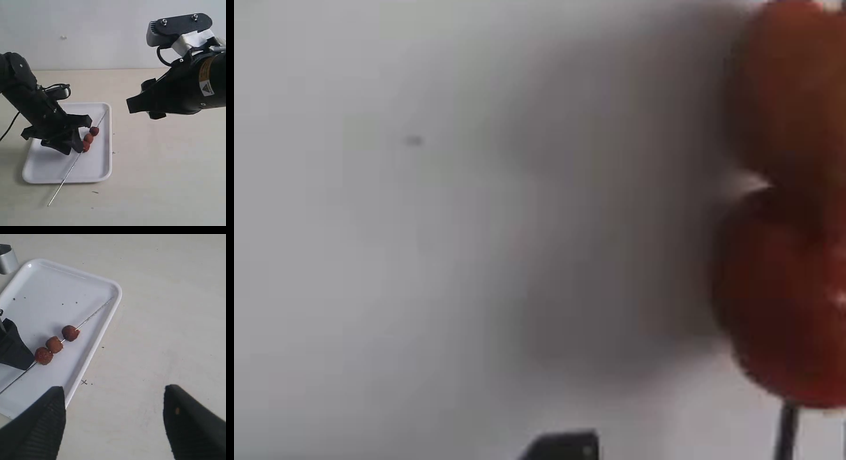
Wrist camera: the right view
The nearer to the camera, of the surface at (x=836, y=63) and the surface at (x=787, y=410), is the surface at (x=836, y=63).
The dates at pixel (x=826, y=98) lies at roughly 11.7 cm from the camera.
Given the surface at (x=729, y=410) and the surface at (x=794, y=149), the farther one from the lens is the surface at (x=729, y=410).
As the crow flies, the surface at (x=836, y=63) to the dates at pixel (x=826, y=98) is 0.4 cm.
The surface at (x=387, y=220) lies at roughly 12.7 cm from the camera.
